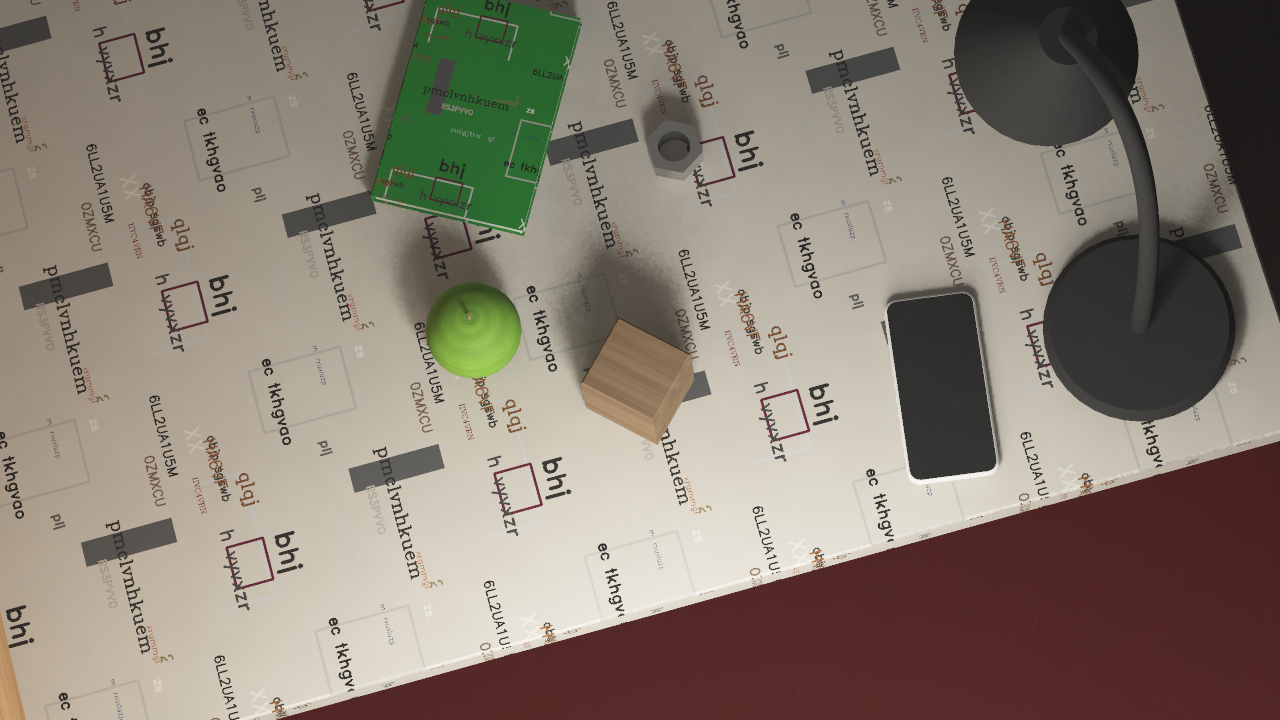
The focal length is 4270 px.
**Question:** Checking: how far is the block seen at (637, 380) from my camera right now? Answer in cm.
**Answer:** 312

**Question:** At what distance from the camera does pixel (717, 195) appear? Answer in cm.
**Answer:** 323

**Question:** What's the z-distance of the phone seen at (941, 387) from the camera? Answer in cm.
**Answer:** 318

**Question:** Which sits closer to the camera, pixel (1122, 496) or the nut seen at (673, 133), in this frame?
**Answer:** nut seen at (673, 133)

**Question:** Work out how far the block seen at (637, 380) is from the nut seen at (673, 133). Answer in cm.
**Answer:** 22

